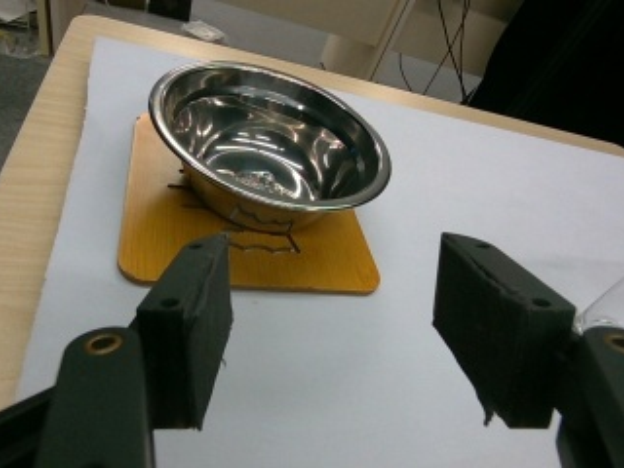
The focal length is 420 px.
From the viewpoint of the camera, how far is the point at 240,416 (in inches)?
6.62

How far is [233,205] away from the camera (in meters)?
0.223

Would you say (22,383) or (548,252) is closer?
(22,383)

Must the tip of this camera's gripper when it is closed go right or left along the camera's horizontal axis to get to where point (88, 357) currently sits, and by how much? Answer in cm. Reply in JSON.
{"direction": "left", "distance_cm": 3.9}

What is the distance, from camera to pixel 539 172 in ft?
1.463

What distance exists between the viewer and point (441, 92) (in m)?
2.350

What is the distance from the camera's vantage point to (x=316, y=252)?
244mm

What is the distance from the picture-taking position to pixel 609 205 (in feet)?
1.469

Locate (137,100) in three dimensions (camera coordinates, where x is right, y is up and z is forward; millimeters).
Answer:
(-123, 94, 293)

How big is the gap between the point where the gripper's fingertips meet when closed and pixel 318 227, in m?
0.146

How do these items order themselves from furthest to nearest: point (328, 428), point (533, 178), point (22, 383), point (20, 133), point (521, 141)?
point (521, 141) → point (533, 178) → point (20, 133) → point (328, 428) → point (22, 383)

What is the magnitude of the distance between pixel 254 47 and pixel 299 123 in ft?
6.692

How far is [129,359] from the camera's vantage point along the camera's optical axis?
0.197ft

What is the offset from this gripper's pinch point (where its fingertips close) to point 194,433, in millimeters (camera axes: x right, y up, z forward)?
(-51, -68, 44)

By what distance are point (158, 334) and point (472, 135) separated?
447 millimetres

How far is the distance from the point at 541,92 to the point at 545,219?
133.0 centimetres

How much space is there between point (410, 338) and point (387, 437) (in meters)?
0.059

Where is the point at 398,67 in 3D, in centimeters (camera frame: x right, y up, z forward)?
(49.6, 95.8, 244.0)

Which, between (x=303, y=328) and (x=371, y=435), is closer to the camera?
(x=371, y=435)

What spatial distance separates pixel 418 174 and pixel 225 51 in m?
0.250

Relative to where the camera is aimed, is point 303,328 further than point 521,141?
No

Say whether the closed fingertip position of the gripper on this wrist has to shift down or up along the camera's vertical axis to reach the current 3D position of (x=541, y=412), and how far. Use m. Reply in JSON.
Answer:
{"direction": "down", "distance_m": 0.024}

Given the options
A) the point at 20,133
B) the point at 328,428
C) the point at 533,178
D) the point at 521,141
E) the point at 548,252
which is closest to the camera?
the point at 328,428

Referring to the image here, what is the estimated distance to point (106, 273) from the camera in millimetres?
191

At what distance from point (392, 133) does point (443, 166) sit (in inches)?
2.16

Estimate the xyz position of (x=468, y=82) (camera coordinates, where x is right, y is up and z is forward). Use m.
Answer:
(0.780, 0.753, 2.121)

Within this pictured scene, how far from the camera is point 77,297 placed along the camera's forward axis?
0.587 feet
